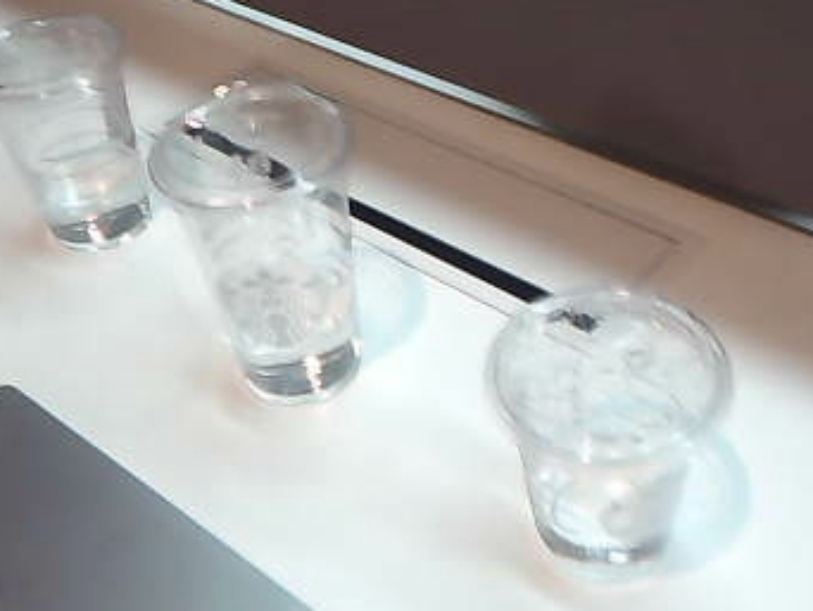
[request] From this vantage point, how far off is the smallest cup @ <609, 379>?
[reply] 16.7 in
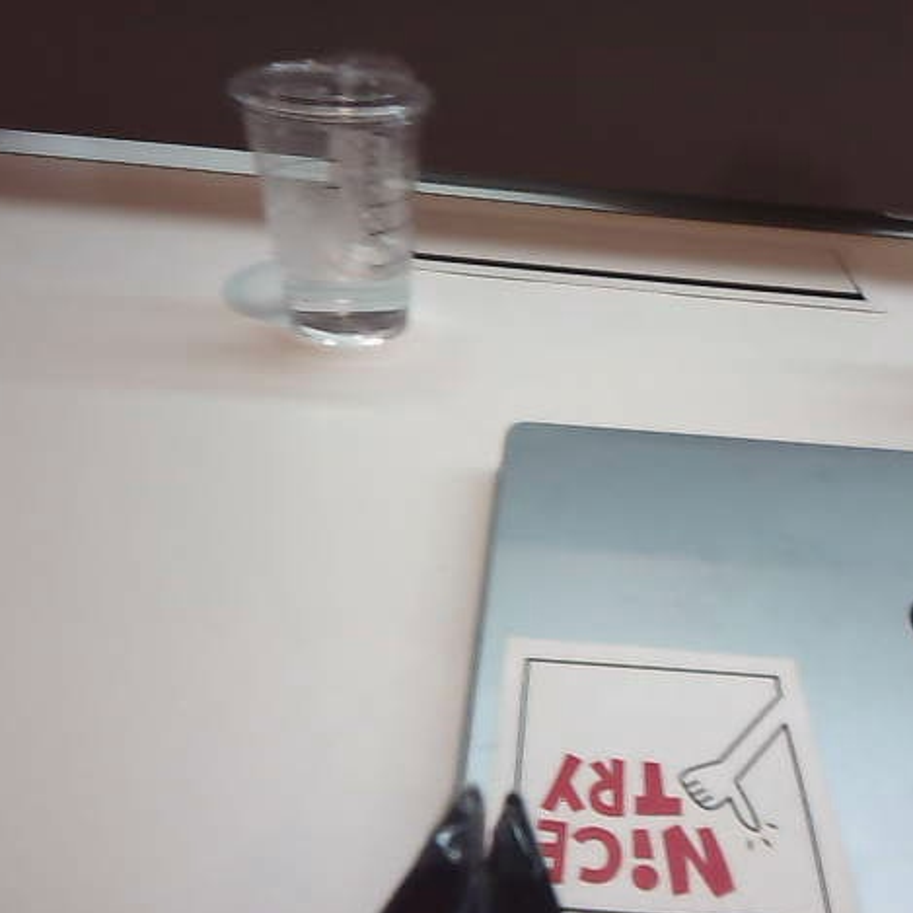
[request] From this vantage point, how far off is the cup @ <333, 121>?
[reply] 15.8 in
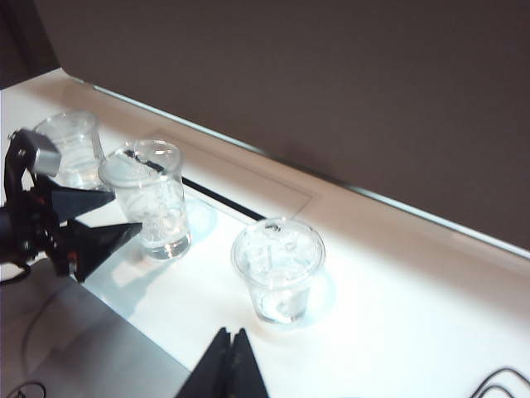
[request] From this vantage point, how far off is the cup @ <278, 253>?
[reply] 14.8 in
